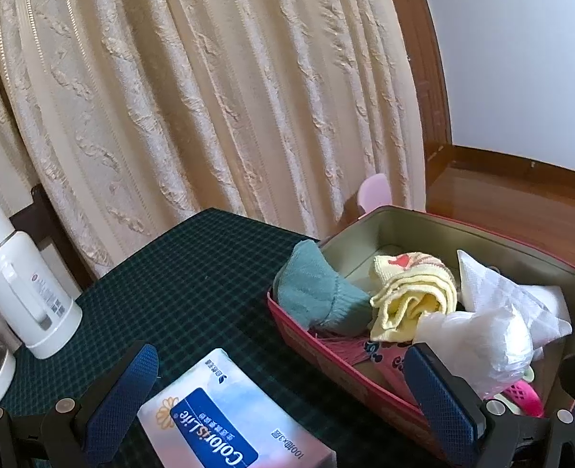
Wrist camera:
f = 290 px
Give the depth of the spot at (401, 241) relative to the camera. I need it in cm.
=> The spot at (401, 241) sits about 32.4 centimetres away.
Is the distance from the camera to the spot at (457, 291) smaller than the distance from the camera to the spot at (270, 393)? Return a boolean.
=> true
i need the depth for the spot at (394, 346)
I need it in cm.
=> 18.1 centimetres from the camera.
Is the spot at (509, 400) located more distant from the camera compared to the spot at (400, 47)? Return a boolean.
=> false
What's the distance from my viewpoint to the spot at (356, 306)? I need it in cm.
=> Around 22.7 centimetres.
